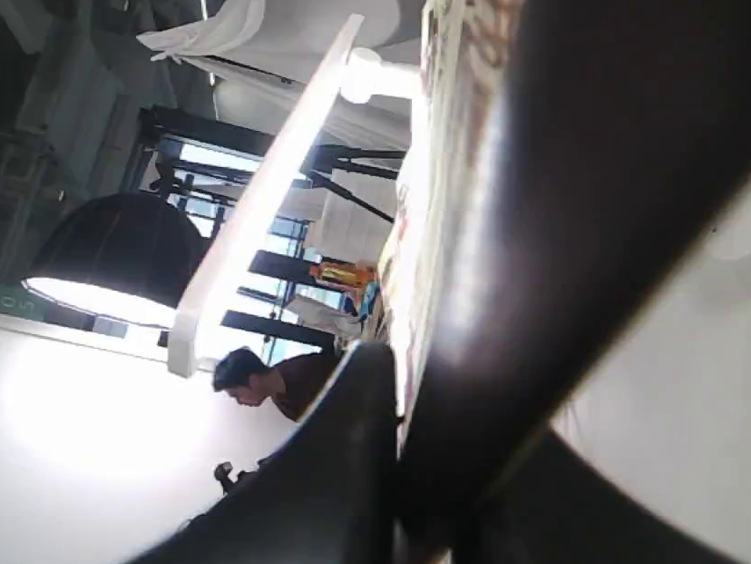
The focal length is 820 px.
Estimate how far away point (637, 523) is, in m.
0.068
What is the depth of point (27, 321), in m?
3.659
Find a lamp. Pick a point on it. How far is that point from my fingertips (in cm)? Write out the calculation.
Where the fingertips would meet: at (418, 397), depth ≈ 12.1 cm
Lamp: at (119, 257), depth ≈ 340.2 cm
Forward = object depth - fingertip depth = 340.2 - 12.1 = 328.1 cm
Right of the fingertips ≈ -123.5 cm
Down from the fingertips ≈ 21.9 cm
Total distance = √(forward² + right² + down²) = √(328.1² + (-123.5)² + 21.9²) = 351.3 cm
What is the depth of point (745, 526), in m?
0.520
